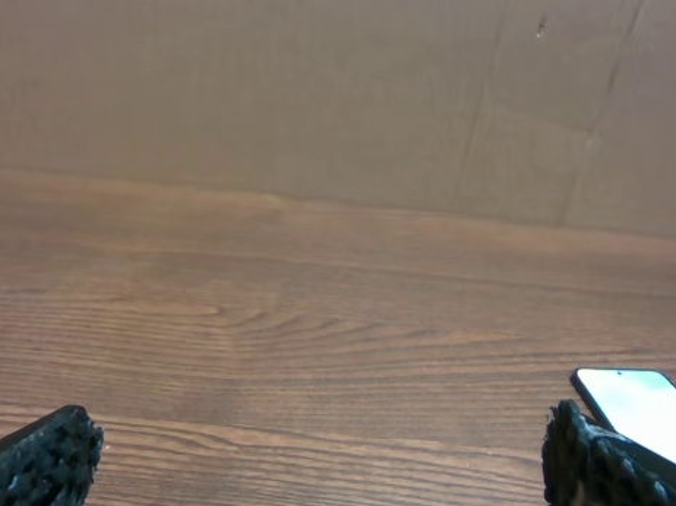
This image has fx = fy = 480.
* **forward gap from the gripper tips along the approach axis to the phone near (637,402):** 19.2cm
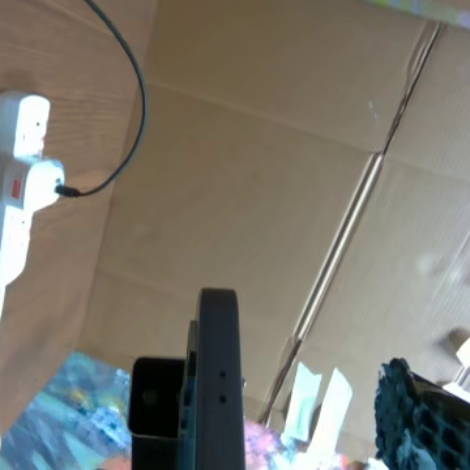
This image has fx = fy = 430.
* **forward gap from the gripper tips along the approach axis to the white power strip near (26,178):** 30.3cm
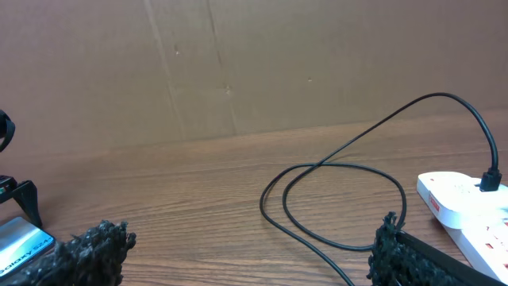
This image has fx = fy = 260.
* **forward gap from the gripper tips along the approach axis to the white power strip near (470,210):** 13.1cm
